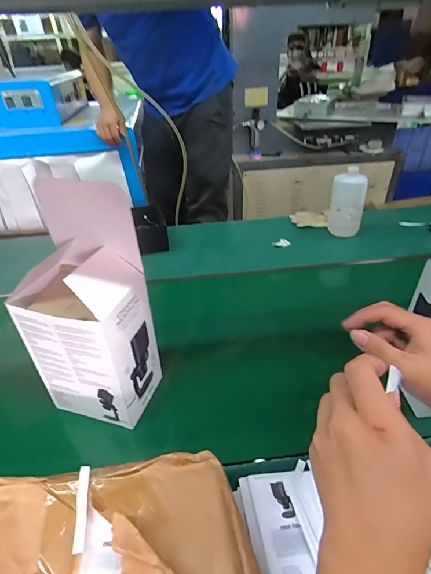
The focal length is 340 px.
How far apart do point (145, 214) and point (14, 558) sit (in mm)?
1000

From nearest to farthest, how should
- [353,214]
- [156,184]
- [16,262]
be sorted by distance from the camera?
[353,214] → [16,262] → [156,184]

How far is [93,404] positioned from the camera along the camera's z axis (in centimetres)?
54.3

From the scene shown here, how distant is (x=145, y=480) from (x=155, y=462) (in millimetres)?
22

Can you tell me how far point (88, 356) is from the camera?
46.5 centimetres

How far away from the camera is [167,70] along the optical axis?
1077 mm

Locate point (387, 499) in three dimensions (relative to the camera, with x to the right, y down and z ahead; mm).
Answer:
(109, 134, 214)

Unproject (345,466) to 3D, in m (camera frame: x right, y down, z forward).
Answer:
(0.089, 0.123, 0.233)

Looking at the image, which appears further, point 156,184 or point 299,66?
point 299,66

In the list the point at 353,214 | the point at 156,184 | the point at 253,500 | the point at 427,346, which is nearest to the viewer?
the point at 427,346

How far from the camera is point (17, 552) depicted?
344 millimetres

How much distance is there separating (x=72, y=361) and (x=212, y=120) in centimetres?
95.3

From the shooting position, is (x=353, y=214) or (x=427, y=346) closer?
(x=427, y=346)

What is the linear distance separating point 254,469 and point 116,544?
221mm

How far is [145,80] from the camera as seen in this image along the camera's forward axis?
1154mm

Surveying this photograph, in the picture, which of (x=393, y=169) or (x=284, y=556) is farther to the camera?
(x=393, y=169)

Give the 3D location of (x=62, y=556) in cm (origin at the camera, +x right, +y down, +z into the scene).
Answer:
(-15.3, 26.9, 33.9)

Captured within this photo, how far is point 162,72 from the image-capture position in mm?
1082

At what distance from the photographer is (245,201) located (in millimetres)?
2086

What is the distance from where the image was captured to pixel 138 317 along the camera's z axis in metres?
0.509

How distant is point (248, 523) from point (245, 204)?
1.875m

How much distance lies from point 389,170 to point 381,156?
0.147 m

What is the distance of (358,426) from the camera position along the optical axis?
236mm
